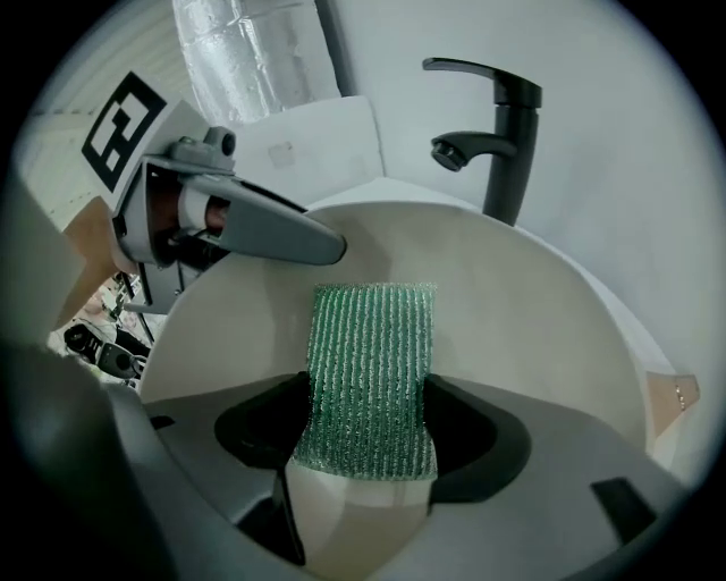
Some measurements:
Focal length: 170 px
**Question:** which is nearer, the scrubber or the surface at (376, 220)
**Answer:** the scrubber

